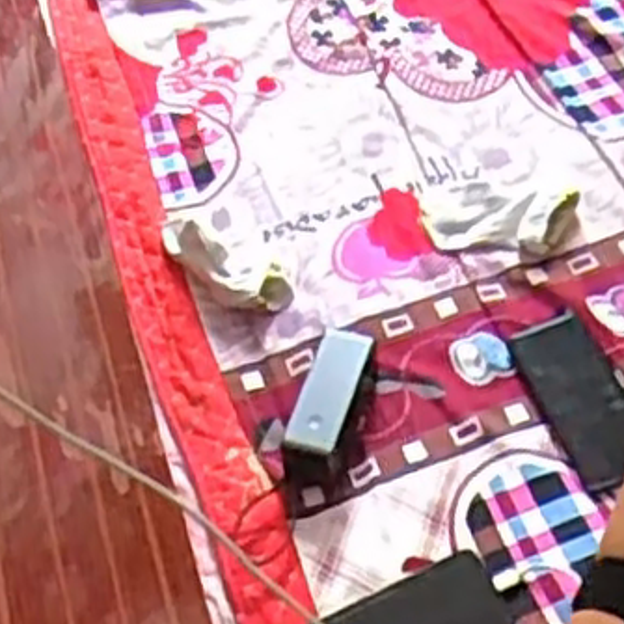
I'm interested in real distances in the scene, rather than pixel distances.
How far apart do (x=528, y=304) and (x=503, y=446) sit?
153mm

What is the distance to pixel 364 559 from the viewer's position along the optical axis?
991mm

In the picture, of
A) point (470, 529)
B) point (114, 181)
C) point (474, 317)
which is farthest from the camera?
point (114, 181)

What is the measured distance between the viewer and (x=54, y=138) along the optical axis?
4.470 ft

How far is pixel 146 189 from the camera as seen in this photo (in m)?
1.234

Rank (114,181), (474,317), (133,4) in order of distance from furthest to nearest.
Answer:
(133,4), (114,181), (474,317)

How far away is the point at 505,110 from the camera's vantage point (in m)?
1.279

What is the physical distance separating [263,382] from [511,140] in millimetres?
388

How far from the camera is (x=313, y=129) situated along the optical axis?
1.277 metres

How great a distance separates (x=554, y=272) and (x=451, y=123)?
0.232m

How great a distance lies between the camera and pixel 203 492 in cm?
102.8

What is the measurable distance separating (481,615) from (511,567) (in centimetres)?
4.8

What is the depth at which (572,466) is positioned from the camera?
1.028 m

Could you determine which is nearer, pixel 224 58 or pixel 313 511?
pixel 313 511

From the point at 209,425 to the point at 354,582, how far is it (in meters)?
0.195

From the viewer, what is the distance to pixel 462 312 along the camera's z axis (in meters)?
1.128

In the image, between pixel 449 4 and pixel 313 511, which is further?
pixel 449 4

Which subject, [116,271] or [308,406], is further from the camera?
[116,271]

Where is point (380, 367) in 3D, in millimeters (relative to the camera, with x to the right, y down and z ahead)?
(64, 51, 1101)

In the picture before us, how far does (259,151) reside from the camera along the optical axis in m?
1.261

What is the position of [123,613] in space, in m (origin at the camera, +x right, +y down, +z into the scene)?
(-0.160, 0.256, 1.043)

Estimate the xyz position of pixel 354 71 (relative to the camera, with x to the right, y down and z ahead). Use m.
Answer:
(0.049, -0.275, 1.330)

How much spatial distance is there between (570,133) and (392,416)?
392 millimetres
